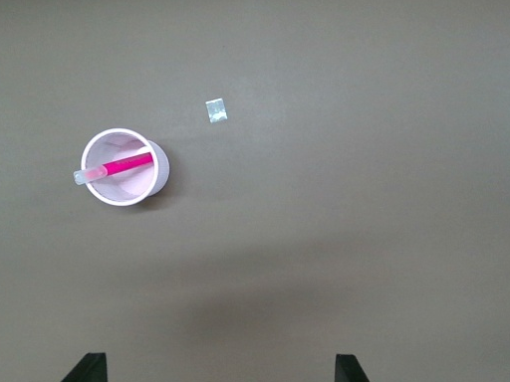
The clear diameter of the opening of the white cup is 8 centimeters.
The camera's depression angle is 86°.
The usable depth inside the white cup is 9 centimeters.
